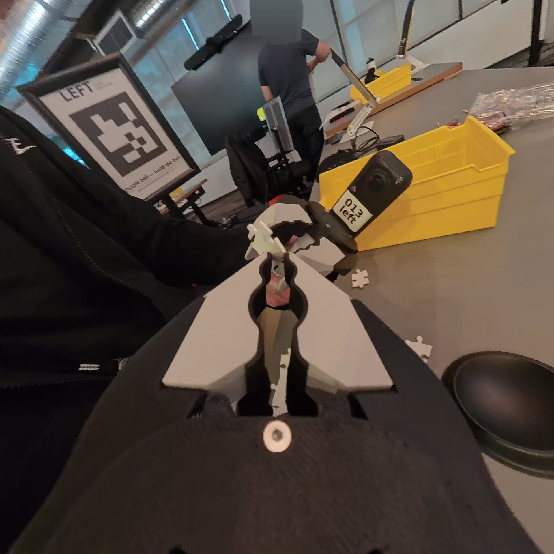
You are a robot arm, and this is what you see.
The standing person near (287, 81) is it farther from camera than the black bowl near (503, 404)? Yes.
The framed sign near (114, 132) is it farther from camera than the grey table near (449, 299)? Yes.
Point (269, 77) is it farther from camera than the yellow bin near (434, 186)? Yes.
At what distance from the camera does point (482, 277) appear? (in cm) 27.5 cm.
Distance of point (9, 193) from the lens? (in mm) 224 mm.
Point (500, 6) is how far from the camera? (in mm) 3054 mm.
